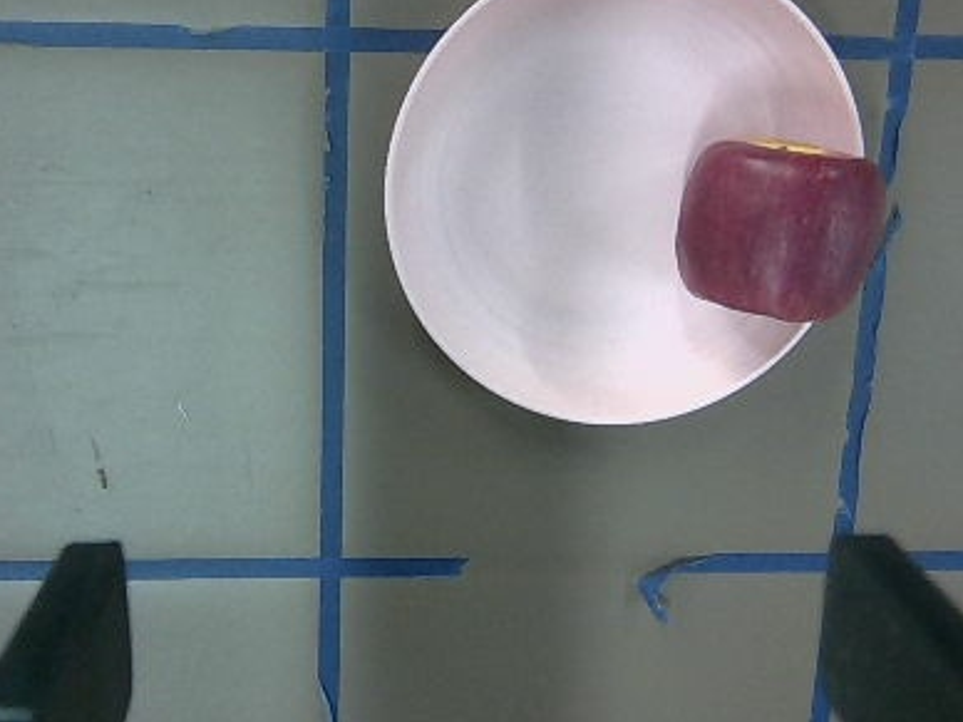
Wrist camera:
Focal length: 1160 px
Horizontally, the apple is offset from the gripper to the right.
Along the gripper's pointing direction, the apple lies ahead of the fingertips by 27.9 cm.
